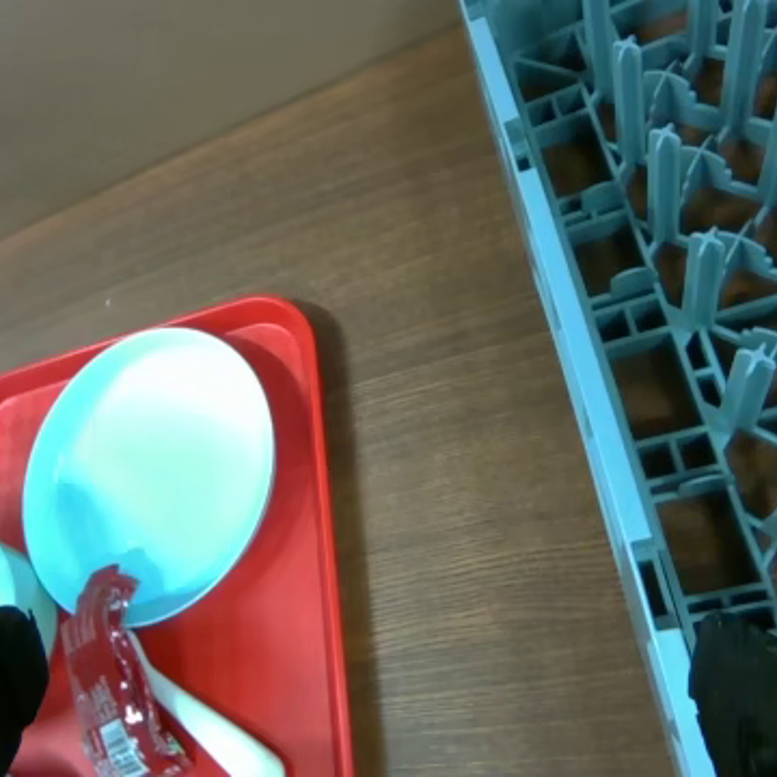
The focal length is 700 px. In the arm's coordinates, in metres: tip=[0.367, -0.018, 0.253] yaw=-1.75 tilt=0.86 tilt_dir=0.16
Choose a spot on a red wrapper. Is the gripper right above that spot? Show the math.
Red wrapper: pixel (106, 672)
Spot straight below the gripper: (562, 653)
Offset right in the image ≈ -0.238 m
Offset up in the image ≈ -0.012 m
Image right, in the arm's axes = (cos(yaw), sin(yaw)) = (cos(-1.75), sin(-1.75)) = (-0.178, -0.984)
Image up, in the arm's axes = (-sin(yaw), cos(yaw)) = (0.984, -0.178)
Move = offset right * image right + offset up * image up = -0.238 * (-0.178, -0.984) + (-0.012) * (0.984, -0.178) = (0.031, 0.236) m
Target = tip + move = (0.367, -0.018) + (0.031, 0.236) = (0.398, 0.218) m
Length of the move = sqrt(0.031^2 + 0.236^2) = 0.238 m
Lined up (within 0.02 m)? 0.238 >= 0.02, so no
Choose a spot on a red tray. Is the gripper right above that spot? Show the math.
Red tray: pixel (247, 648)
Spot straight below the gripper: (562, 653)
Offset right in the image ≈ -0.168 m
Offset up in the image ≈ 0.001 m
Image right, in the arm's axes = (cos(yaw), sin(yaw)) = (cos(-1.75), sin(-1.75)) = (-0.178, -0.984)
Image up, in the arm's axes = (-sin(yaw), cos(yaw)) = (0.984, -0.178)
Move = offset right * image right + offset up * image up = -0.168 * (-0.178, -0.984) + 0.001 * (0.984, -0.178) = (0.031, 0.165) m
Target = tip + move = (0.367, -0.018) + (0.031, 0.165) = (0.398, 0.147) m
Length of the move = sqrt(0.031^2 + 0.165^2) = 0.168 m
Lined up (within 0.02 m)? 0.168 >= 0.02, so no
